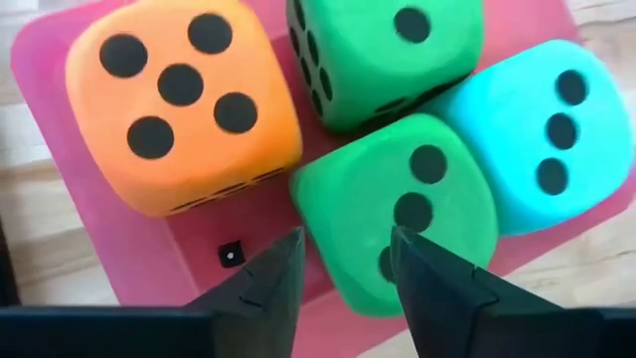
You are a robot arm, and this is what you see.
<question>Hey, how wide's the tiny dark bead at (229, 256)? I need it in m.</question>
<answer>About 0.015 metres, judging by the image.</answer>
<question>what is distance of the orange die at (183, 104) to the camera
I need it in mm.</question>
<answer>Around 121 millimetres.</answer>
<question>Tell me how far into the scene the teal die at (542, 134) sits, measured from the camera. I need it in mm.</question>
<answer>About 145 millimetres.</answer>
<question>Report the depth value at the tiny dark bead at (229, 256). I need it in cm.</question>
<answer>19.9 centimetres or so.</answer>
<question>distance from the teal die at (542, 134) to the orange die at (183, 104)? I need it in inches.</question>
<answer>Approximately 6.1 inches.</answer>
